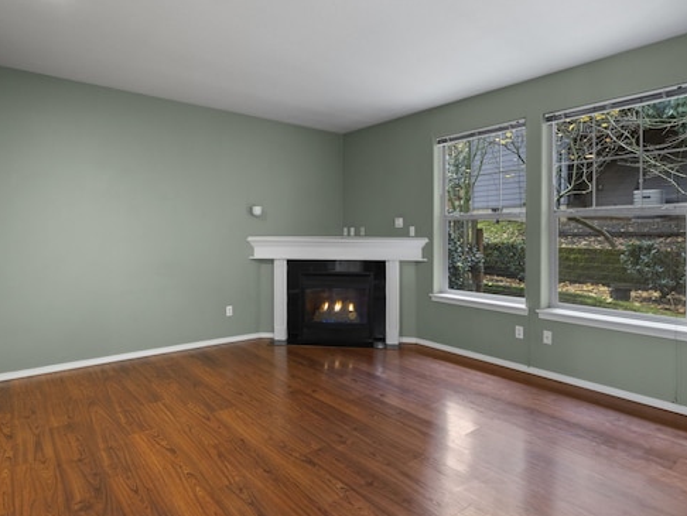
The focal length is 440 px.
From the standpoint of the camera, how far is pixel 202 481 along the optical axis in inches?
84.2

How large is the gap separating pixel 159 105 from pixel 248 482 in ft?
11.4

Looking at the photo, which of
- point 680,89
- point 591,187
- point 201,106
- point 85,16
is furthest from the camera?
point 201,106

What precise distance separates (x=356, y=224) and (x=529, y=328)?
2.38m

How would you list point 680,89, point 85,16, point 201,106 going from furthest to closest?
point 201,106 → point 680,89 → point 85,16

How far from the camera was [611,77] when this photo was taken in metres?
3.26

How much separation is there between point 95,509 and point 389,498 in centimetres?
128

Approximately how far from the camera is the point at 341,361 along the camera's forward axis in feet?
13.5

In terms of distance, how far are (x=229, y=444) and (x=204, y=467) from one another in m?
0.24

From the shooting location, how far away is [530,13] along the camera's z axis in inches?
102

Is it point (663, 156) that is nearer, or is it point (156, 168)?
point (663, 156)

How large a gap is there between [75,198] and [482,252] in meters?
3.77

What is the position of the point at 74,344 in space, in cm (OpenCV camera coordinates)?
(-233, 74, 374)

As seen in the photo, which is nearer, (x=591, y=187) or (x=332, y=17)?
(x=332, y=17)

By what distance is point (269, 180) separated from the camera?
16.3 ft

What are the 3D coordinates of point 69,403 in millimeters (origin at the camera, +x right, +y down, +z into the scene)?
(-1897, 1001, 3023)

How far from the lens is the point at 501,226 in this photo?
4.21 metres

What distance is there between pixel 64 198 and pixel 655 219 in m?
4.65

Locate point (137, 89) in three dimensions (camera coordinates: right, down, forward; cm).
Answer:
(-189, -155, 387)

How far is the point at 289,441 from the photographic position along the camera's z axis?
255cm

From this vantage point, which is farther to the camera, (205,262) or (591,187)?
(205,262)

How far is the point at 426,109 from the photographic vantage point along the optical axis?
15.0ft

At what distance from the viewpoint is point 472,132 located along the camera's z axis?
4.23m
